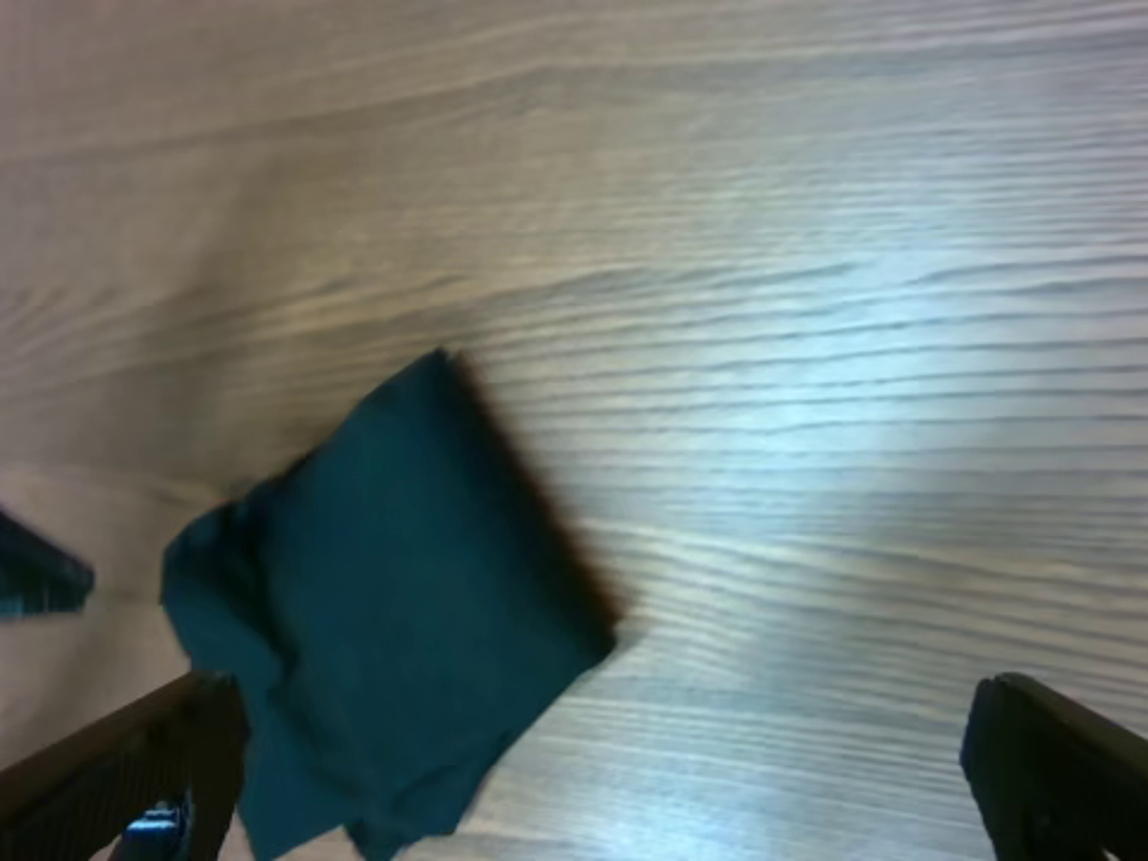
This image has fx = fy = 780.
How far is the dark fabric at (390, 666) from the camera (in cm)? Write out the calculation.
Actual size ≈ 19.8 cm
Edge pixels: (275, 479), (471, 797)
Size in pixels = √((471 - 275)² + (797 - 479)²) = 374 px
Distance from the camera = focal length × actual size / size in pixels = 780 × 19.8 / 374 = 41.3 cm
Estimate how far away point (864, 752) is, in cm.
33.5
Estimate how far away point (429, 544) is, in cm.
37.3
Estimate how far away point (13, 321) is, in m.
0.528
